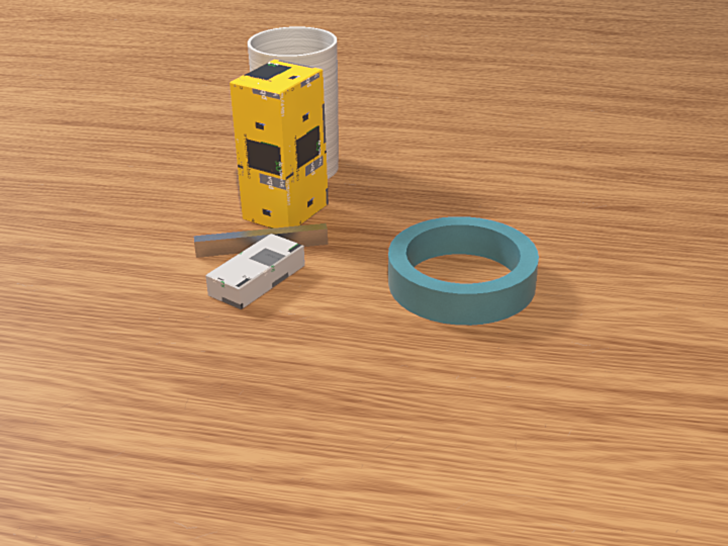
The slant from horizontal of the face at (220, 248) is 90 deg.
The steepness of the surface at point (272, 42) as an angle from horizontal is 90 deg.
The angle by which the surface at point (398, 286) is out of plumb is 0 deg.
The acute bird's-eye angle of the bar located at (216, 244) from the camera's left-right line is 10 deg.
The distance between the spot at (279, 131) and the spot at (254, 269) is 10 cm.
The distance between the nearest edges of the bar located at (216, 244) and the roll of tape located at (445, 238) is 6 cm.
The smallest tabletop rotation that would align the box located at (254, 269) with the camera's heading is 36 deg.
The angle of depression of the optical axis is 32 deg.
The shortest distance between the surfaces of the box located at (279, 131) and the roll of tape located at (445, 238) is 9 cm.
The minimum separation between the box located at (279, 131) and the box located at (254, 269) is 3 cm.
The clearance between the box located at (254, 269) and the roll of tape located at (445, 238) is 6 cm.
